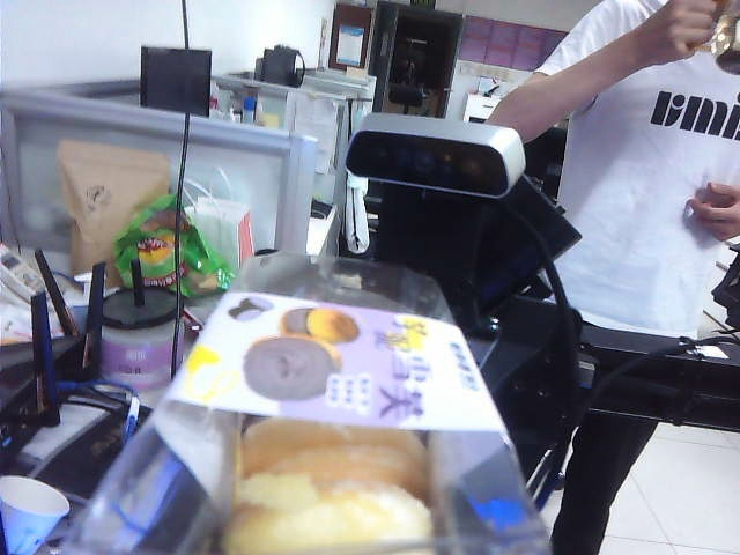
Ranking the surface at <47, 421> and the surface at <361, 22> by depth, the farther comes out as the surface at <361, 22>.
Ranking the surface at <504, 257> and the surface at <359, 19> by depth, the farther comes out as the surface at <359, 19>.
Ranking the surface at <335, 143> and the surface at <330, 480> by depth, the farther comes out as the surface at <335, 143>.
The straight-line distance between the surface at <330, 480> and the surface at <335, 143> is 2.16 m.
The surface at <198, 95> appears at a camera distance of 1.61 m.
